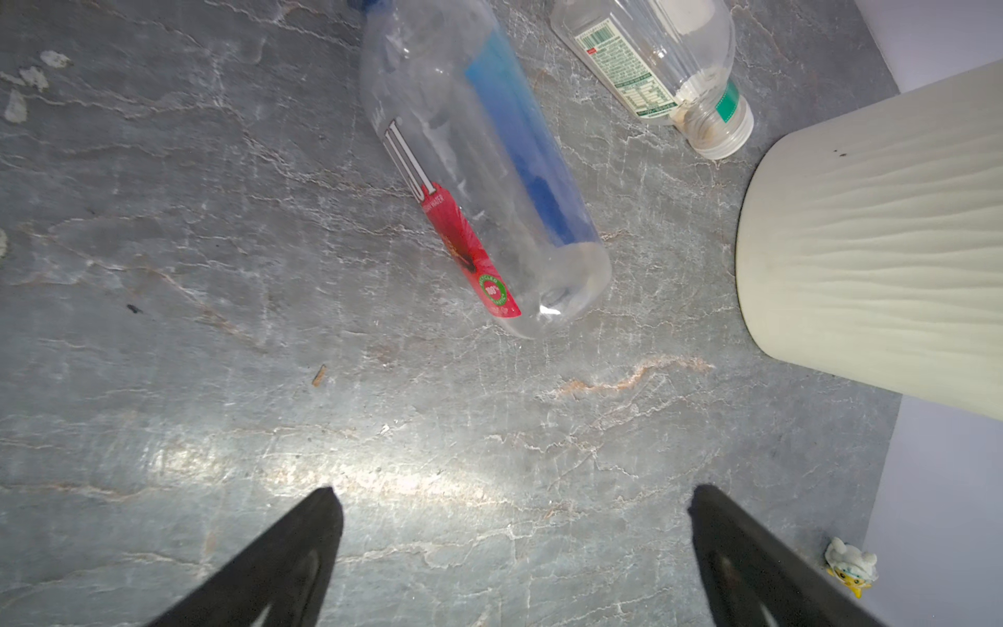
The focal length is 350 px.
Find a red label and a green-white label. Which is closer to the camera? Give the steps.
Red label: at (440, 207), depth ≈ 15.2 cm
Green-white label: at (604, 44), depth ≈ 19.8 cm
Comparison: 15.2 < 19.8
Answer: red label
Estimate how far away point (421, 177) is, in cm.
14.8
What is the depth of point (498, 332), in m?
0.224
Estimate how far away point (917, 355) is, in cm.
23.8
